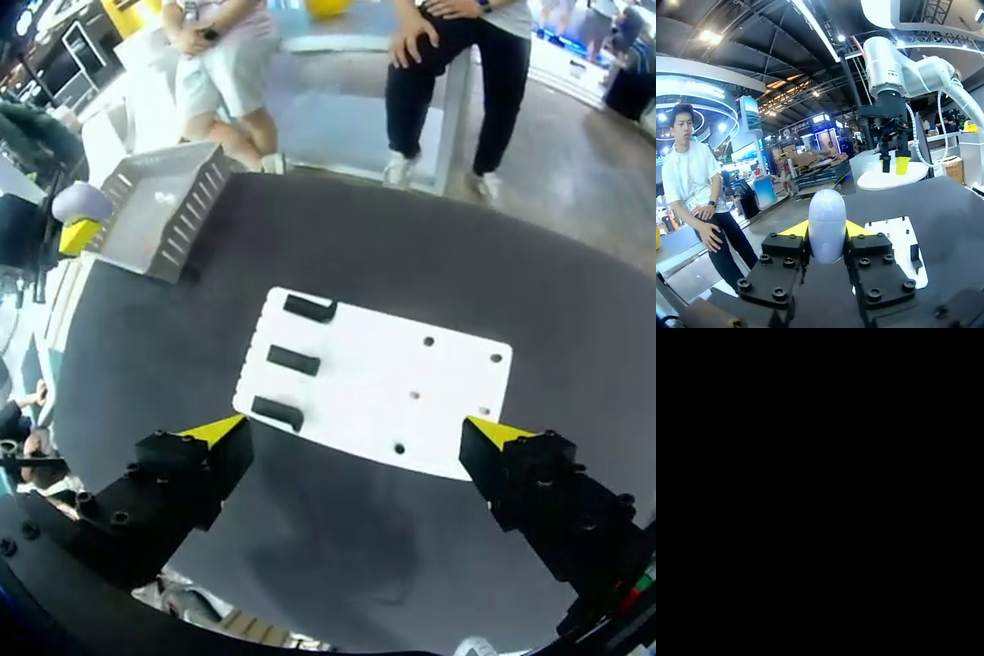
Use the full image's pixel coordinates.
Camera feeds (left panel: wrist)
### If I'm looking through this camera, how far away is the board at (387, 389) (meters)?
About 0.302 meters.

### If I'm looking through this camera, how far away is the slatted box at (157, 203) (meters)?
About 0.416 meters.

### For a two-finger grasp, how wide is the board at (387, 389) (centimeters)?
Best guess: 15.9 centimeters.

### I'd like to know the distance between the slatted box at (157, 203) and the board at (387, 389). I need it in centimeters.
About 53.6 centimeters apart.

